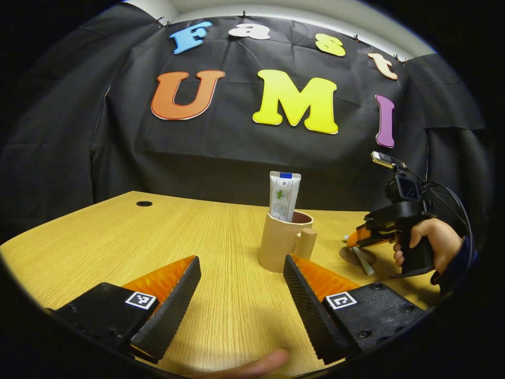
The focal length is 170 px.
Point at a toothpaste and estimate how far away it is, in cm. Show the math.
Location: (284, 181)
Opposite edges: (270, 195), (296, 198)
Span in pixels = √((296 - 270)² + (198 - 195)²) = 26 px
Real span ≈ 3.7 cm
Distance = focal length × real span / span in pixels = 170 × 3.7 / 26 = 24.2 cm
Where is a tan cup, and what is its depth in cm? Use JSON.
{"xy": [289, 238], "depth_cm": 23.0}
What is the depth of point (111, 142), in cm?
53.3
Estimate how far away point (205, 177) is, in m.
0.596
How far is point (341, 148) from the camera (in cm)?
58.1
